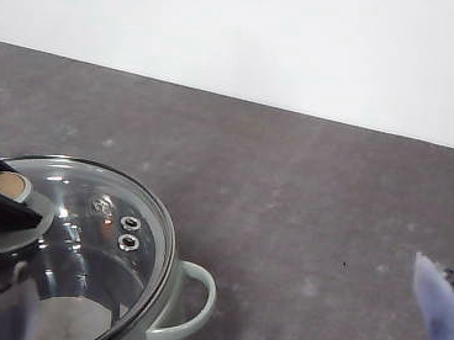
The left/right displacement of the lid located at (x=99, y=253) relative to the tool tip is 118 mm left.
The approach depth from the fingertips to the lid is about 328 mm.
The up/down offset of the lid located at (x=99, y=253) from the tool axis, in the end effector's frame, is 179 mm down.
